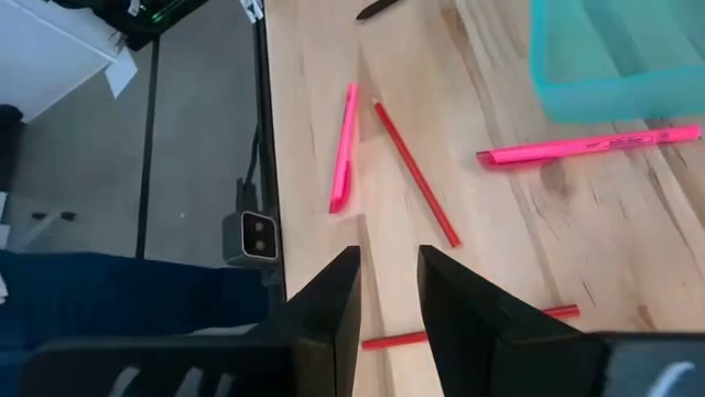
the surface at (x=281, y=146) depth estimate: 40 cm
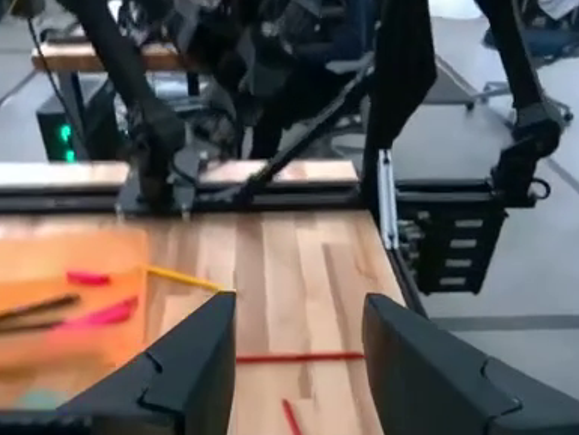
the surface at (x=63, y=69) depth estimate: 163 cm
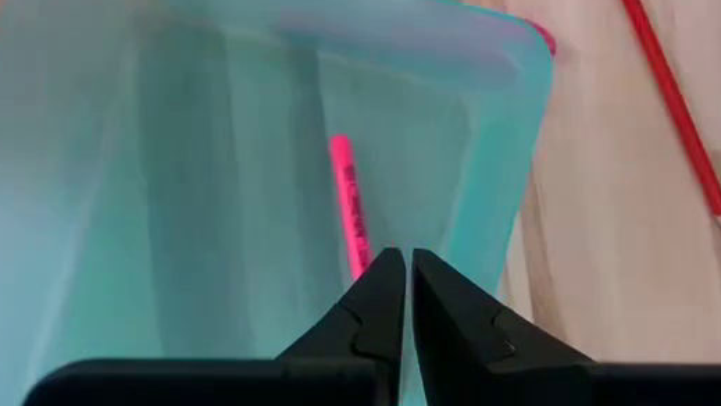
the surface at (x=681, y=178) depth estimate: 21 cm
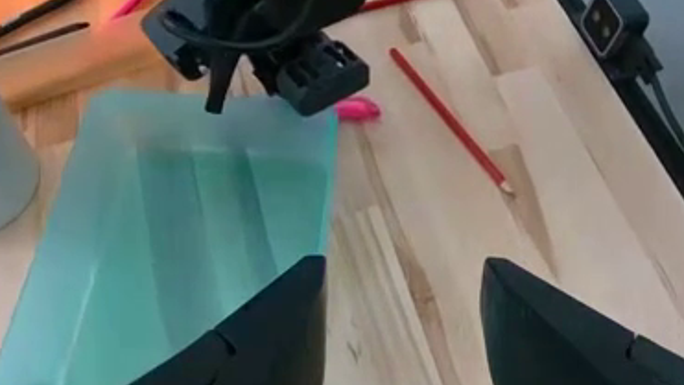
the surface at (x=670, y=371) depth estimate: 7 cm
